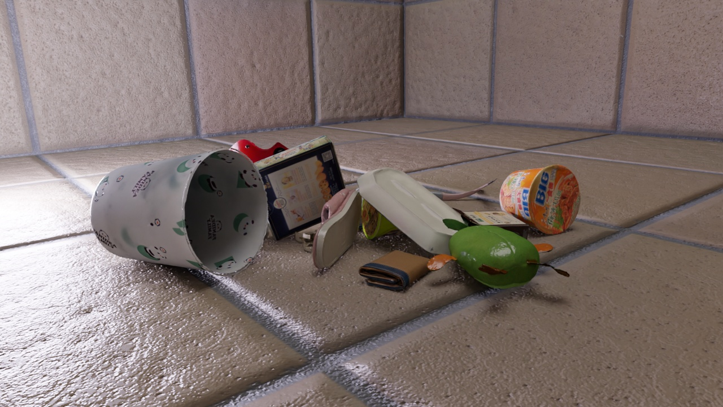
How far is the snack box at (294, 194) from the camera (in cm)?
109.5
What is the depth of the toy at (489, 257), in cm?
87.1
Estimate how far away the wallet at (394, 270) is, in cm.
90.2
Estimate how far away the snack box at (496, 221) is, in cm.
109.0
